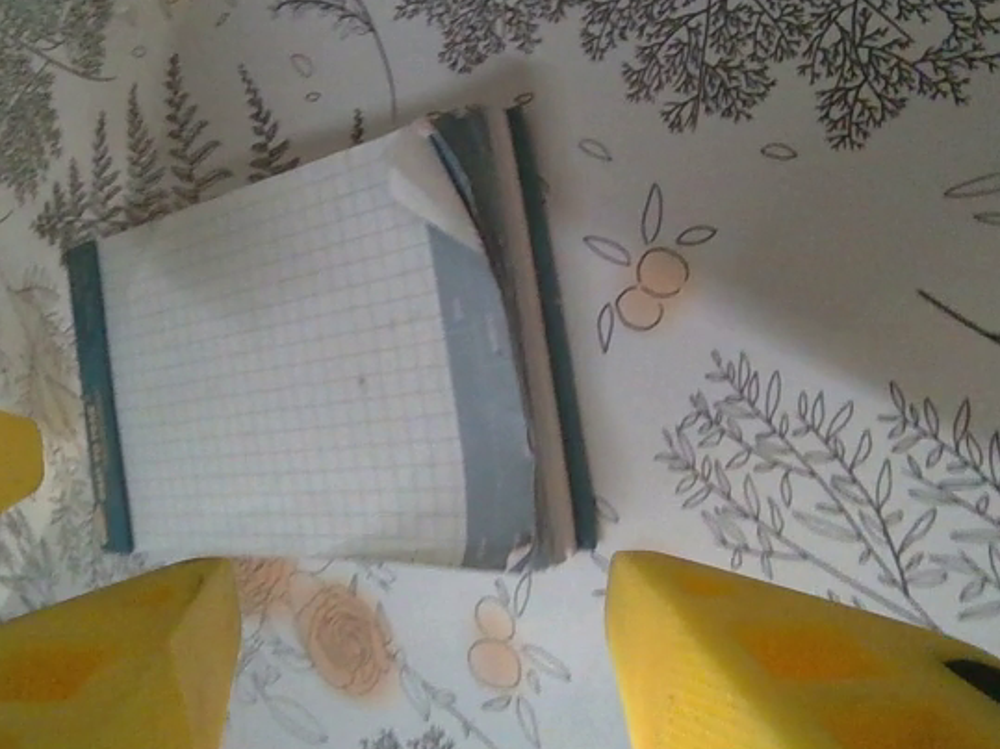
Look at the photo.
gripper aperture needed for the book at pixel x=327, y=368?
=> I'd put it at 8.9 cm.
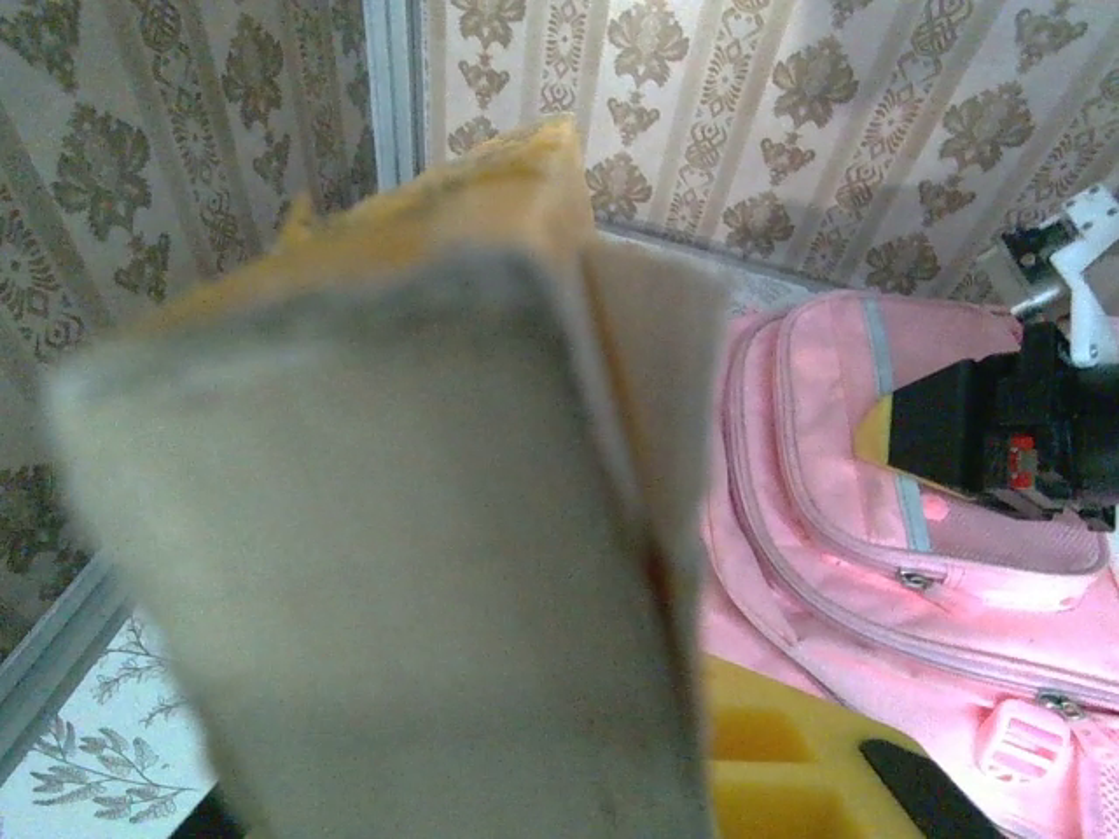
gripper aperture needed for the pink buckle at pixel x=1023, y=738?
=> I'd put it at 3.6 cm.
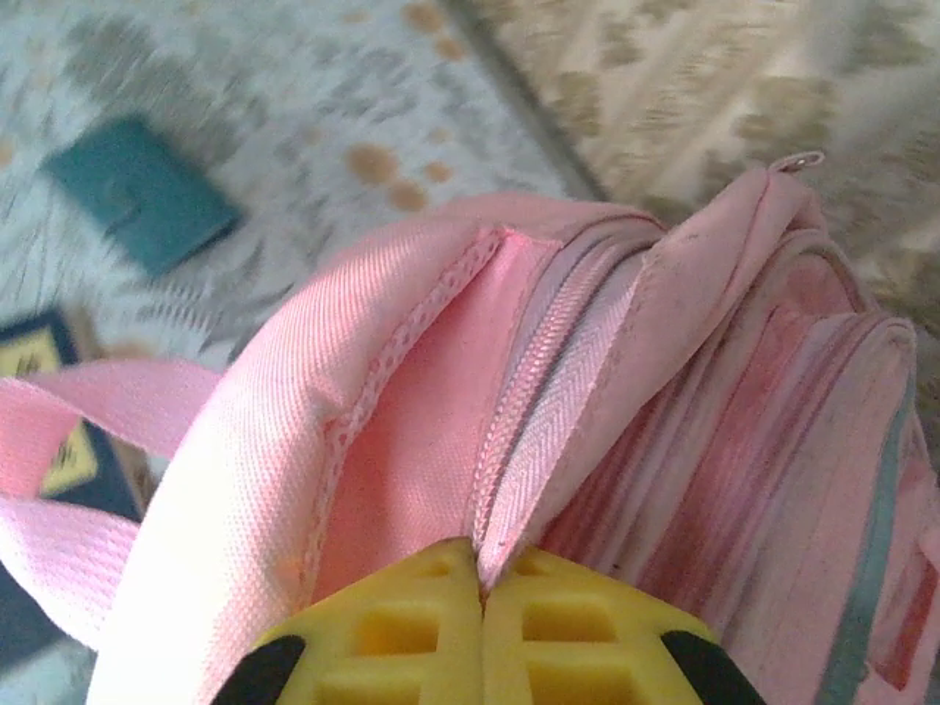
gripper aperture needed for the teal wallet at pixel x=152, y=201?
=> I'd put it at 7.0 cm.
